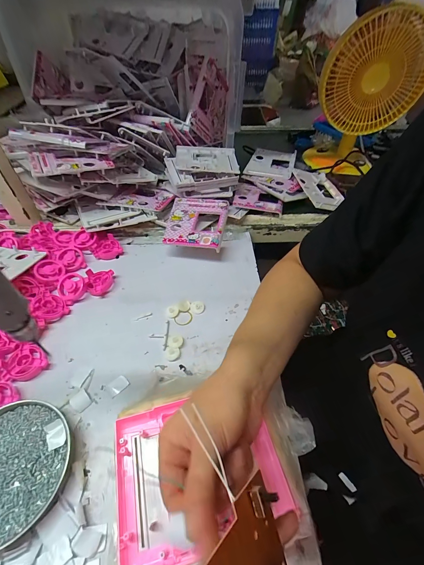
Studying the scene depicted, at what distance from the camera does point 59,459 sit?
30.1cm

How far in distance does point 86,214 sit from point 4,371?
33.2 centimetres

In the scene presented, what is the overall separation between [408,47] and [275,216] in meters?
0.410

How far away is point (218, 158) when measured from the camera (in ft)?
2.071

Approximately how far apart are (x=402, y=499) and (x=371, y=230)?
29.6 cm

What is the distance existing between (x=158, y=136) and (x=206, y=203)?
215 mm

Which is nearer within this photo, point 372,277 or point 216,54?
point 372,277

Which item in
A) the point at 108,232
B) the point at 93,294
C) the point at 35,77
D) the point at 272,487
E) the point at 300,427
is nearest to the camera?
the point at 272,487

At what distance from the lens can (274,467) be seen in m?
0.276

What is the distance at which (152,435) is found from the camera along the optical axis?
0.969ft

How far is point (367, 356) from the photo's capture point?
0.259m

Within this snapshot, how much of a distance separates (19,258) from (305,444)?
551 millimetres

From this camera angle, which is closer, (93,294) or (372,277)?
(372,277)

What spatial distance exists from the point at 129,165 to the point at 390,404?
689 mm

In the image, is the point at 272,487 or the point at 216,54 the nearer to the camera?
the point at 272,487

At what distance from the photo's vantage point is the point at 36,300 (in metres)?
0.436

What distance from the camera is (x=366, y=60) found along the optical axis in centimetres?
53.8

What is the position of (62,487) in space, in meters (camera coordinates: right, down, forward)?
(-0.162, 0.223, 0.286)

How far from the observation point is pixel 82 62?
0.633 meters

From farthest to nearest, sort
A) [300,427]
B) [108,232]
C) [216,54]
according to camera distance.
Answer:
[216,54] → [108,232] → [300,427]

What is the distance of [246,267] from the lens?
512mm

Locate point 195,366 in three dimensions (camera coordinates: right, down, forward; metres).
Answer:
(-0.024, 0.122, 0.380)

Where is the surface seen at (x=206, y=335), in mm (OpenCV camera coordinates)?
(-9, 83, 414)
